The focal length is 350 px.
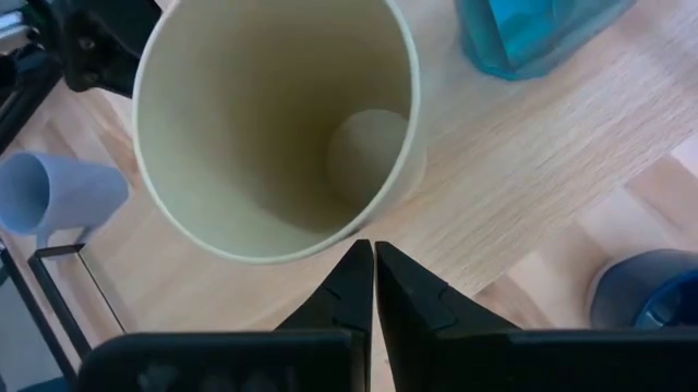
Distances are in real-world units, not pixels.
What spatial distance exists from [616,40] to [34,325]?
0.699 m

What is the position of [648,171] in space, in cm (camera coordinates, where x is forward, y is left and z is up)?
(29.0, -24.8, 2.0)

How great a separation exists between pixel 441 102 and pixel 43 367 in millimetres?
622

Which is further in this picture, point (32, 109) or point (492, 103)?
point (32, 109)

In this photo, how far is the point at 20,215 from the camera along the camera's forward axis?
0.392m

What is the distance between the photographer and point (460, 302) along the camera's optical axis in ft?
0.227

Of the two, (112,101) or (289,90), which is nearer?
(289,90)

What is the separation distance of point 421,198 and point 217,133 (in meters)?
0.122

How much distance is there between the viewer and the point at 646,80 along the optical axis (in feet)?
0.556

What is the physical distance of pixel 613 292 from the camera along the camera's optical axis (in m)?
0.264

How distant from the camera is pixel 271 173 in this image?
0.137 m

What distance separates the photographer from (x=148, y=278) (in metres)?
0.254

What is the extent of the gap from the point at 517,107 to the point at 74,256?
32.4 centimetres

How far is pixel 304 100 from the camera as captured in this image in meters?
0.148

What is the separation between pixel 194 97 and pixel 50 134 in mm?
533

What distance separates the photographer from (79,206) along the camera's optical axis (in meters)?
0.390

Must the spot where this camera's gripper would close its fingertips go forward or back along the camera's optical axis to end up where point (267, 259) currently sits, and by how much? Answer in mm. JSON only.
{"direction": "back", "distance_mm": 29}

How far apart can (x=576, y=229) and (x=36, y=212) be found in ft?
1.844

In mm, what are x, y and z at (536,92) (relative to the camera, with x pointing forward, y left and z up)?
(183, -98, 54)

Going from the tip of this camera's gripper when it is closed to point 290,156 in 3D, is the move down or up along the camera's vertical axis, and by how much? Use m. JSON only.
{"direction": "up", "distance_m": 0.036}

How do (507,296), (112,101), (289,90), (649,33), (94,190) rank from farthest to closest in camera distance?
(112,101) > (94,190) > (507,296) > (649,33) > (289,90)

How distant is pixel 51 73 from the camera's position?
1.543 feet

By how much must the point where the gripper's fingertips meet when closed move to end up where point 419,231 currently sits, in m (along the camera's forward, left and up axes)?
(0.092, -0.030, -0.002)

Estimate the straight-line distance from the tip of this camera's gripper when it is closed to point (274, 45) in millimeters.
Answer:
75

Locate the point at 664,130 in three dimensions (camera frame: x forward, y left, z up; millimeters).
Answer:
(168, -151, 31)

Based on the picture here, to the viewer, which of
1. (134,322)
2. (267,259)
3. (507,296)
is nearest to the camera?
(267,259)
